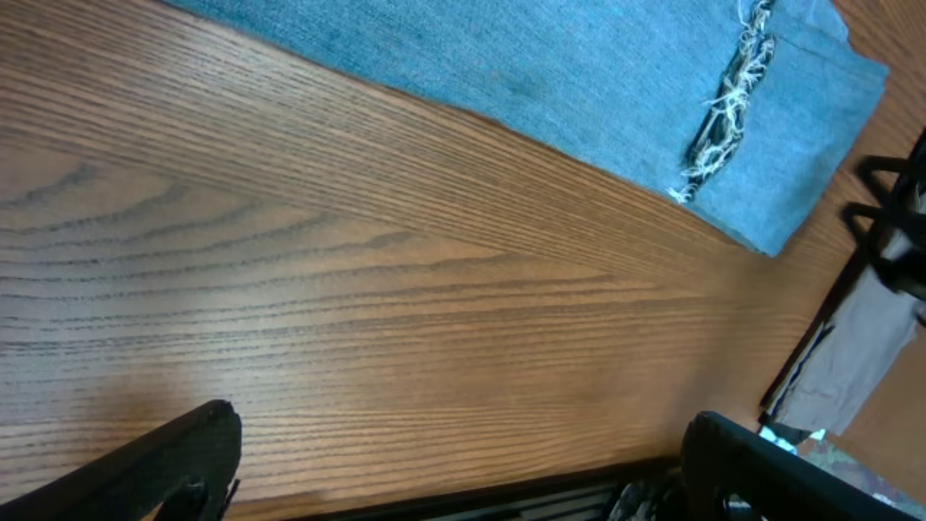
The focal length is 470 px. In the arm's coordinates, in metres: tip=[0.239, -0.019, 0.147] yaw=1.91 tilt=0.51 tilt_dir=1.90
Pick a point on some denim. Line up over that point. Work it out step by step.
Denim: pixel (593, 73)
Going straight down, the gripper lands at: (294, 198)
Error right in the picture ~ 0.176 m
Error up in the picture ~ 0.050 m
Picture right, in the arm's axes = (cos(yaw), sin(yaw)) = (cos(1.91), sin(1.91)) = (-0.333, 0.943)
Picture up, in the arm's axes = (-sin(yaw), cos(yaw)) = (-0.943, -0.333)
Move = error right * picture right + error up * picture up = 0.176 * (-0.333, 0.943) + 0.050 * (-0.943, -0.333) = (-0.106, 0.149) m
New position = tip + move = (0.239, -0.019) + (-0.106, 0.149) = (0.133, 0.130) m
Distance to move = sqrt((-0.106)**2 + 0.149**2) = 0.183 m
Lined up to begin with (within 0.02 m)? 0.183 >= 0.02, so no
